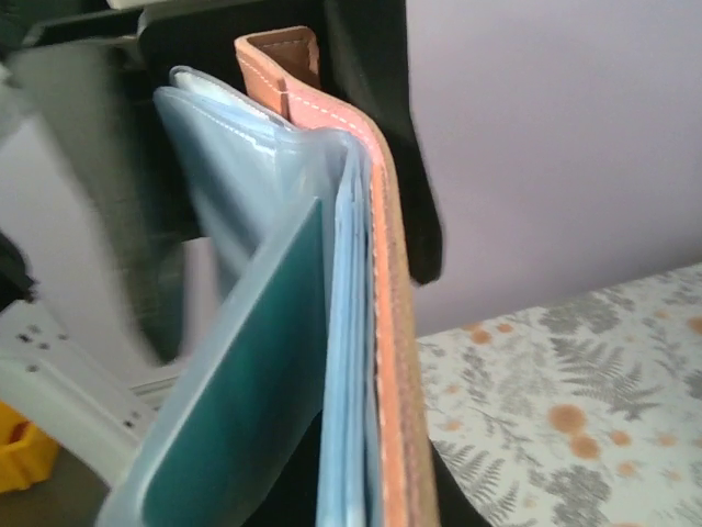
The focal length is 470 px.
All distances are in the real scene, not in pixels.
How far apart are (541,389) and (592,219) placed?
277mm

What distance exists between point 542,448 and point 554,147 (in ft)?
1.269

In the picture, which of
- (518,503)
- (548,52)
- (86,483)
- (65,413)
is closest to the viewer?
(65,413)

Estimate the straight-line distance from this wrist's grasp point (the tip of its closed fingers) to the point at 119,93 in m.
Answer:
0.094

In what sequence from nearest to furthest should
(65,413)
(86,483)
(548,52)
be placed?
(65,413) < (548,52) < (86,483)

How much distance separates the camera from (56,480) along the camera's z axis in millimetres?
645

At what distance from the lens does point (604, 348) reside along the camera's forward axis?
0.605 m

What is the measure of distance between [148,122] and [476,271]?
2.114 feet

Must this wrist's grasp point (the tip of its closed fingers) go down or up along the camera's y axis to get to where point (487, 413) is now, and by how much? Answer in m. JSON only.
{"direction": "down", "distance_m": 0.149}

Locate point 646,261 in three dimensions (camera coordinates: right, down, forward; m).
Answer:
(0.471, -0.002, 0.733)

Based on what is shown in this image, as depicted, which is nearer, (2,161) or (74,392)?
(74,392)

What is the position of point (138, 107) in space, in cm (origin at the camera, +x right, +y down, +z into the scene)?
(-5.5, -4.1, 12.4)

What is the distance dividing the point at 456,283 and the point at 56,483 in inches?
24.82

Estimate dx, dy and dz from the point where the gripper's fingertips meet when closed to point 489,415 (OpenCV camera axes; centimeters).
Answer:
(16.5, 15.0, 47.0)

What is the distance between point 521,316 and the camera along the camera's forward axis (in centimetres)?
69.6

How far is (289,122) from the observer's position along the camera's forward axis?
0.345ft

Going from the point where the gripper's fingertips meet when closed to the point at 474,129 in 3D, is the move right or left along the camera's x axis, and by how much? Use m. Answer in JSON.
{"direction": "right", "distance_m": 0.158}

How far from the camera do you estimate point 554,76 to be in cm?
58.7

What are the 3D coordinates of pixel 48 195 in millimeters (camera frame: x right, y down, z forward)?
(-392, -87, 616)

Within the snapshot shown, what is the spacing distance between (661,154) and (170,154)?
2.363 ft

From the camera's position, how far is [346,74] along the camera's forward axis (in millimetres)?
113

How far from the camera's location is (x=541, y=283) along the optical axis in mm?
738

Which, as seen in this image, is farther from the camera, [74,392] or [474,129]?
[474,129]

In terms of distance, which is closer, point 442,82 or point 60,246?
point 442,82

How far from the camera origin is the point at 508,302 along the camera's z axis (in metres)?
0.750

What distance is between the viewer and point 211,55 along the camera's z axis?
12.7 cm

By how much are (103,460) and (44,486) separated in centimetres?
36.9
